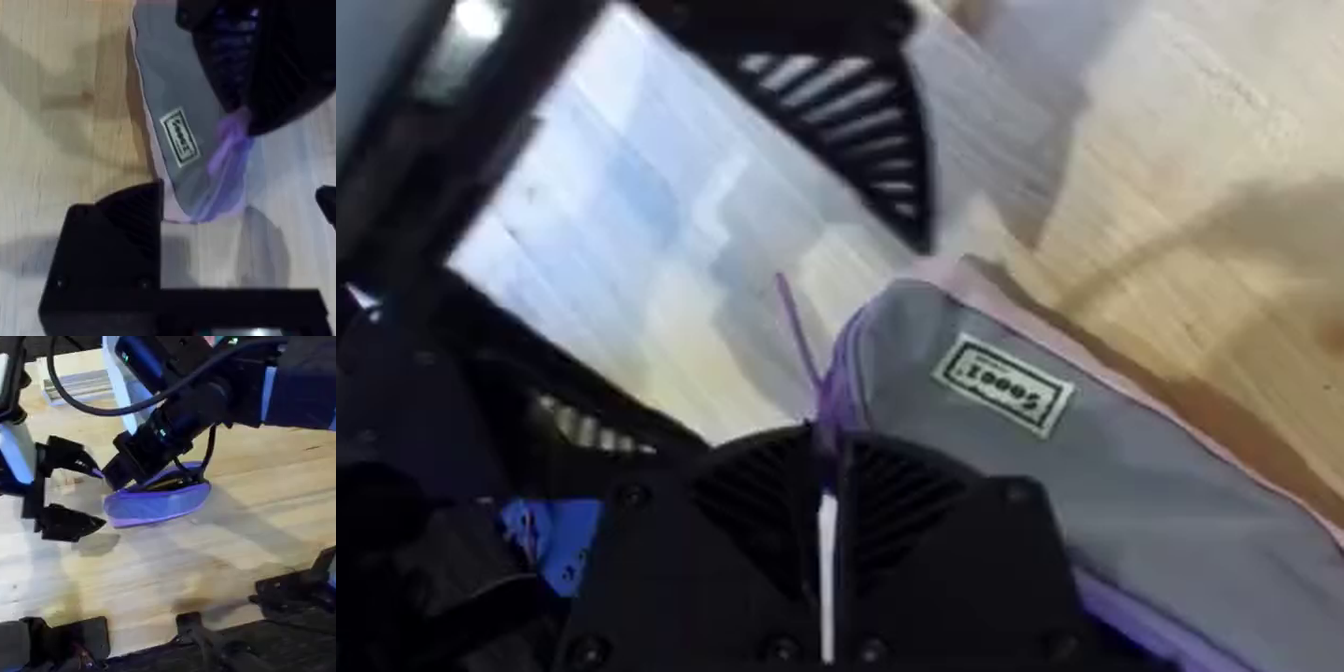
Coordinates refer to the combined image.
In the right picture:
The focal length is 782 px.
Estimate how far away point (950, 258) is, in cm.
31.2
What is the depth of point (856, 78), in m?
0.178
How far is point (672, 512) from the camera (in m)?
0.144
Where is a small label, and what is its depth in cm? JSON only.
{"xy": [1003, 385], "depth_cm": 24.0}
